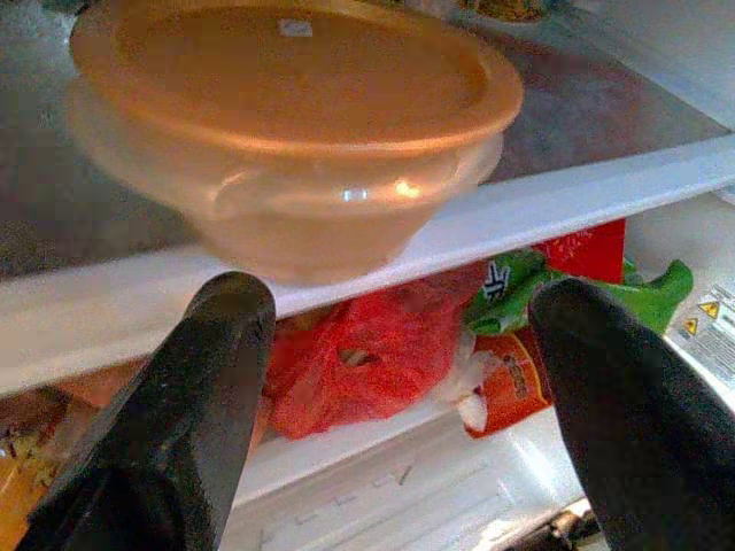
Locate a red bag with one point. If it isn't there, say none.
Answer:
(355, 357)
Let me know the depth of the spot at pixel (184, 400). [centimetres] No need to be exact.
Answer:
6
